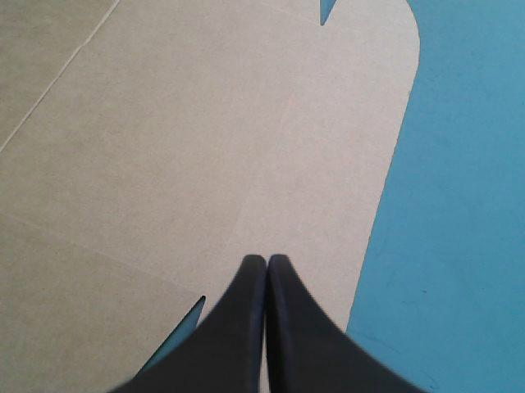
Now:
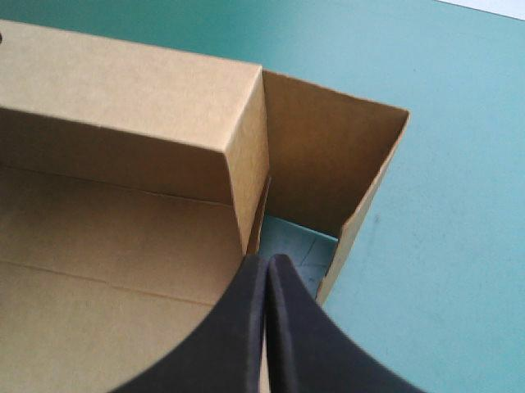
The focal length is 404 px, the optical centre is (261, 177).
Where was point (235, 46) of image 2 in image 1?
out of view
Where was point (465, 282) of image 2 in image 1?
[474, 113]
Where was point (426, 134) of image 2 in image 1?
out of view
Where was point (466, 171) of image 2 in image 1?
[488, 18]
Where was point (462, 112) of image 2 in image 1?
out of view
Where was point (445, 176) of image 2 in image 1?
[467, 19]
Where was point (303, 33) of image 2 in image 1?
out of view
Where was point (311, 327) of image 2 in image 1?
on the gripper
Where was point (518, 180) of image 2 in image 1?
out of view
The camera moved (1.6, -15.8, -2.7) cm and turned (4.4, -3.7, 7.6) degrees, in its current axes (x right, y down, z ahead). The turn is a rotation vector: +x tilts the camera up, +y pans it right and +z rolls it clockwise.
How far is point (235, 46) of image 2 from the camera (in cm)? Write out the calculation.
In image 1: out of view, so can't triangulate
Estimated depth ≈ 53.0 cm
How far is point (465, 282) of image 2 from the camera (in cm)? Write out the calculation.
In image 1: (474, 113)
Lens distortion: small
Without the rotation = (474, 113) rotated by (-4.4, 3.7, -7.6) degrees = (497, 113)
Disparity in y = 113 - 282 = -169 px
Pixels from centre = 113 - 177 = -64 px
Depth = (focal length × move down - pixels from centre × move ahead) / disparity = (404 × (-15.8) - (-64) × (-2.7)) / (-169) = (-6383.2 - 172.8) / (-169) = -6556 / (-169) = 38.8 cm
